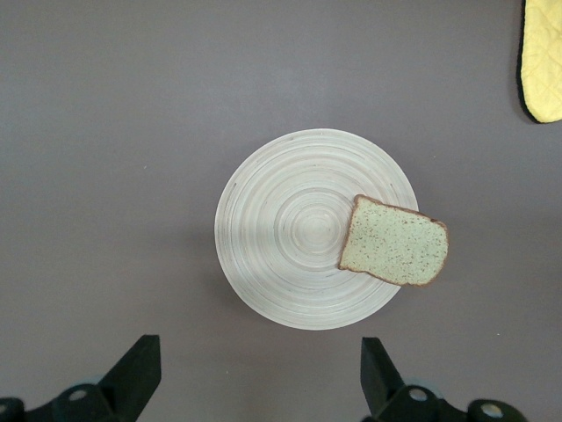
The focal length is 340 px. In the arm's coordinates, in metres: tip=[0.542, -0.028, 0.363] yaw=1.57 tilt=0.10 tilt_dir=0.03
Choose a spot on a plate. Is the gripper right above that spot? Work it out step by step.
Plate: pixel (285, 204)
Where the gripper would land: (276, 211)
Gap right in the picture ≈ 0.015 m
Gap up in the picture ≈ 0.011 m
Picture right, in the arm's axes = (cos(yaw), sin(yaw)) = (cos(1.57), sin(1.57)) = (0.001, 1.000)
Picture up, in the arm's axes = (-sin(yaw), cos(yaw)) = (-1.000, 0.001)
Move = gap right * picture right + gap up * picture up = 0.015 * (0.001, 1.000) + 0.011 * (-1.000, 0.001) = (-0.011, 0.015) m
New position = tip + move = (0.542, -0.028) + (-0.011, 0.015) = (0.531, -0.013) m
Distance to move = sqrt((-0.011)^2 + 0.015^2) = 0.019 m
Lined up (within 0.02 m)? 0.019 < 0.02, so yes
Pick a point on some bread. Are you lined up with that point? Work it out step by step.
Bread: pixel (395, 243)
Where the gripper would land: (276, 211)
Gap right in the picture ≈ 0.171 m
Gap up in the picture ≈ -0.044 m
Picture right, in the arm's axes = (cos(yaw), sin(yaw)) = (cos(1.57), sin(1.57)) = (0.001, 1.000)
Picture up, in the arm's axes = (-sin(yaw), cos(yaw)) = (-1.000, 0.001)
Move = gap right * picture right + gap up * picture up = 0.171 * (0.001, 1.000) + (-0.044) * (-1.000, 0.001) = (0.044, 0.171) m
New position = tip + move = (0.542, -0.028) + (0.044, 0.171) = (0.586, 0.143) m
Distance to move = sqrt(0.044^2 + 0.171^2) = 0.177 m
Lined up (within 0.02 m)? 0.177 >= 0.02, so no
